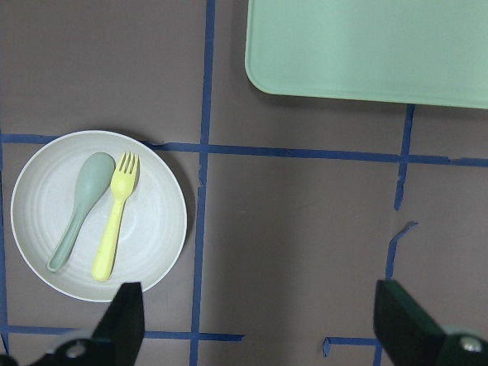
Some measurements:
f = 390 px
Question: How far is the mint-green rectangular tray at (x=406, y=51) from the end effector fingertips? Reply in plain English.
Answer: Right now, the mint-green rectangular tray at (x=406, y=51) is 39.1 centimeters from the gripper tips.

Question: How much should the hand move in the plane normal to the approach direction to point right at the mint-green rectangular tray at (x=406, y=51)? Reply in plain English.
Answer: The in-plane displacement from the gripper axis to the mint-green rectangular tray at (x=406, y=51) amounts to 18.0 centimeters right and 14.2 centimeters up.

